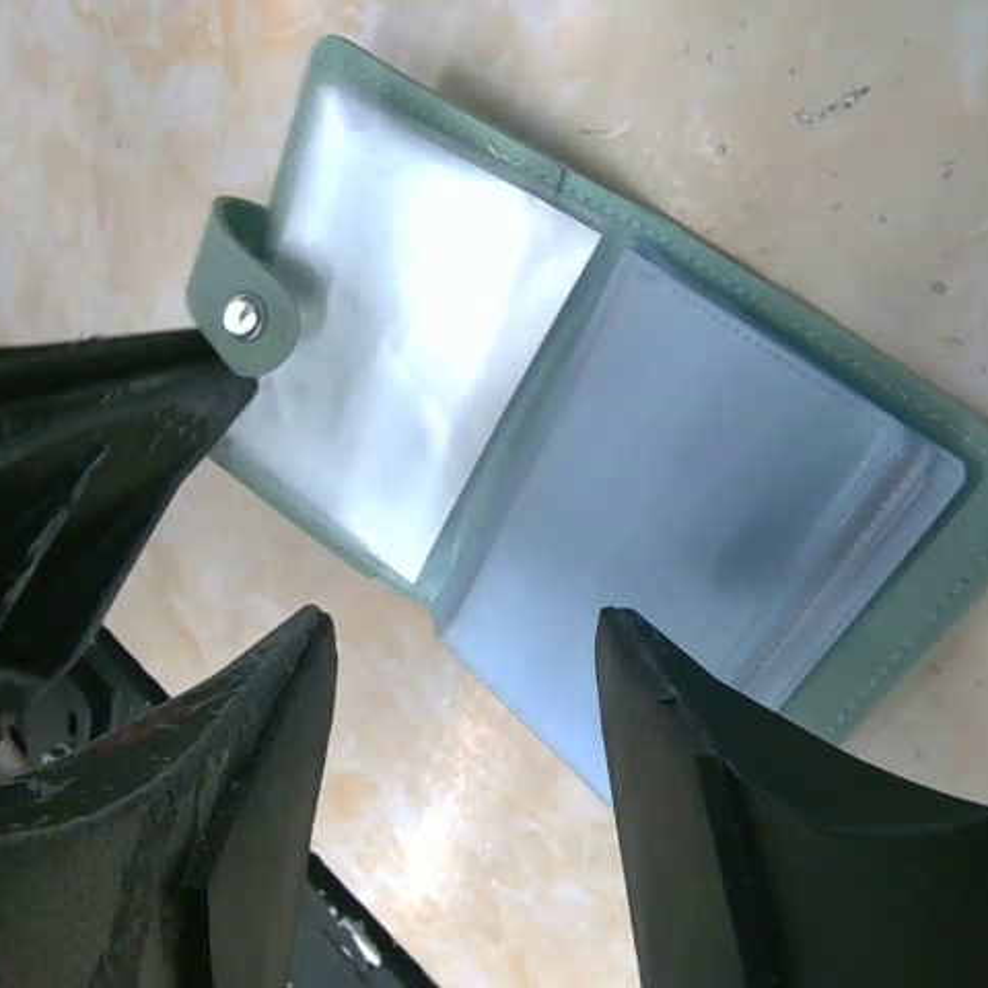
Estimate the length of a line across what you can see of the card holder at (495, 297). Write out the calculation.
Physical size ≈ 15.5 cm
Opposite edges: (213, 226), (898, 675)
Apparent size = sqrt((898 - 213)^2 + (675 - 226)^2) = 819 px
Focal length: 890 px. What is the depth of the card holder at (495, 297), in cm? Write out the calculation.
Distance from the camera = focal length * physical size / apparent size = 890 * 15.5 / 819 = 16.8 cm
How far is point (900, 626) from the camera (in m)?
0.147
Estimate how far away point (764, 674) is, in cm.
16.0
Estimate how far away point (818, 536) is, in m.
0.147
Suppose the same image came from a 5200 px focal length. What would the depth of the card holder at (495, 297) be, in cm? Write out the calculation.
Distance from the camera = focal length * physical size / apparent size = 5200 * 15.5 / 819 = 98.4 cm
